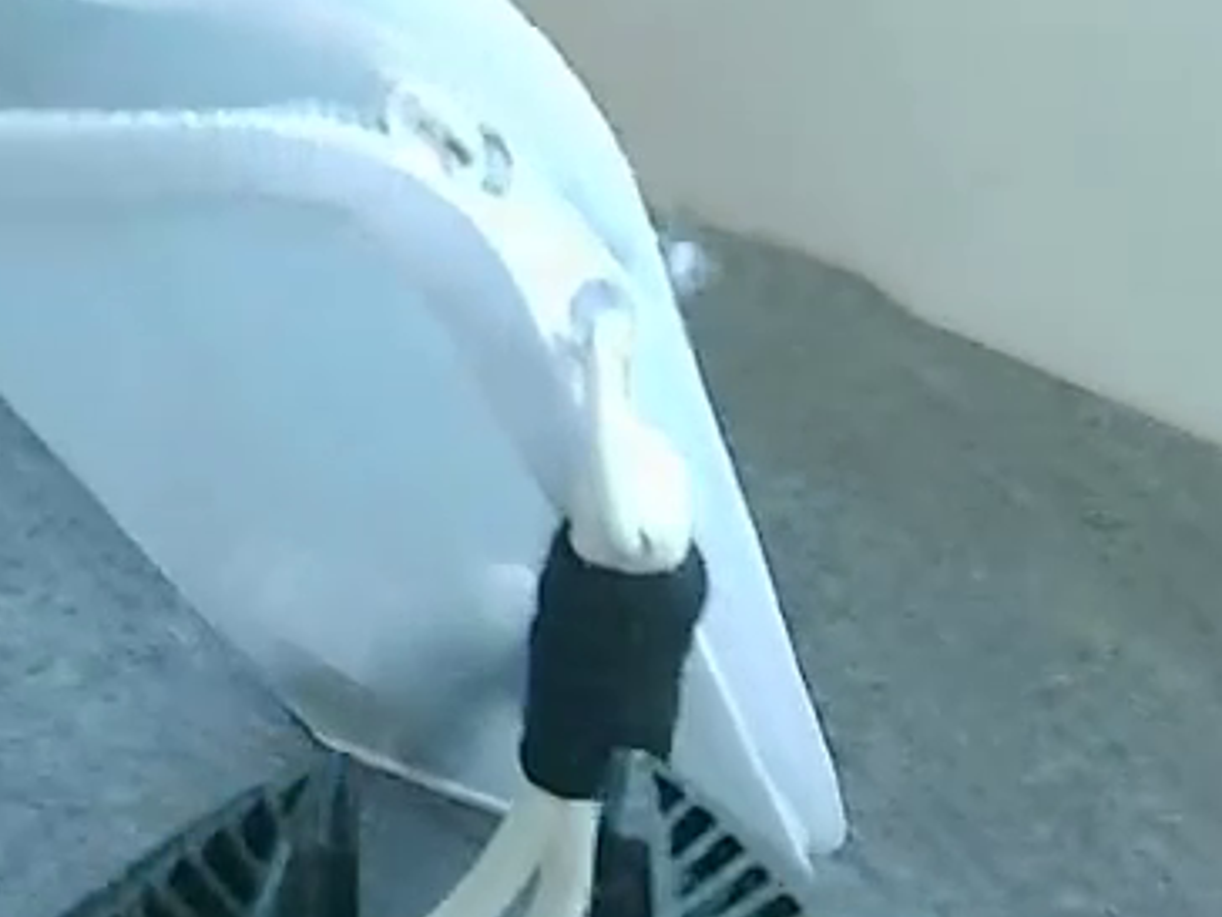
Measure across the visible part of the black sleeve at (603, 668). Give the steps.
Physical size: about 1.5 cm
Endpoints: (528, 655), (680, 683)
Size in the image = sqrt((680 - 528)^2 + (683 - 655)^2) = 155 px
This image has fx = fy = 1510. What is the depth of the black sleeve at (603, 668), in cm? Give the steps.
Depth = focal length * physical size / size in the image = 1510 * 1.5 / 155 = 14.6 cm
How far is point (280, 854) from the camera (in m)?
0.115
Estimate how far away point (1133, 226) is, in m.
0.472
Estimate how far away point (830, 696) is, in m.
0.361
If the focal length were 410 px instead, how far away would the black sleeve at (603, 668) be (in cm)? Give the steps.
Depth = focal length * physical size / size in the image = 410 * 1.5 / 155 = 4.0 cm
